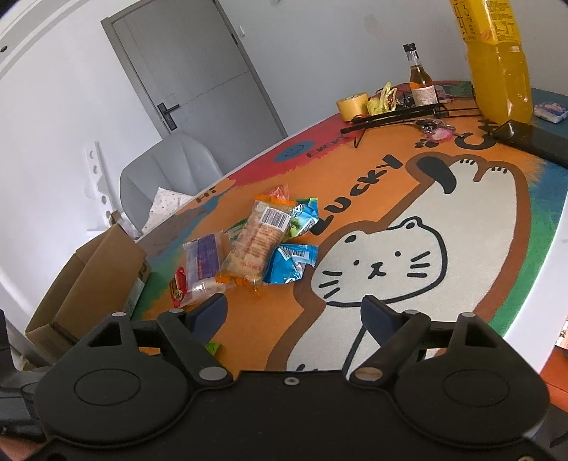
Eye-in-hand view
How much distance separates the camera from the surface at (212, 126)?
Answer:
The camera is 184.9 centimetres from the surface at (212, 126).
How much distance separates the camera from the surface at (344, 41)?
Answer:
The camera is 89.7 centimetres from the surface at (344, 41).
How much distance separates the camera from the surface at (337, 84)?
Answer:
The camera is 115.3 centimetres from the surface at (337, 84).
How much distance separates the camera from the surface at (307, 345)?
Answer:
The camera is 19.0 centimetres from the surface at (307, 345).
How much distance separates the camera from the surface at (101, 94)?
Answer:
The camera is 136.9 centimetres from the surface at (101, 94).
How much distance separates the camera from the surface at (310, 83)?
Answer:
The camera is 133.7 centimetres from the surface at (310, 83).
